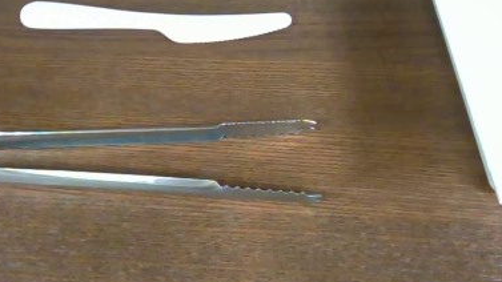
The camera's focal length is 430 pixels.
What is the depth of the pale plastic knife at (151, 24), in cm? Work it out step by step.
Actual size ≈ 17.1 cm
Opposite edges: (20, 18), (278, 30)
Size in pixels = √((278 − 20)² + (30 − 18)²) = 258 px
Depth = focal length × actual size / size in pixels = 430 × 17.1 / 258 = 28.5 cm
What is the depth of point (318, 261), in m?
0.195
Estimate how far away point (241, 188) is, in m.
0.215
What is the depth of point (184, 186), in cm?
21.8
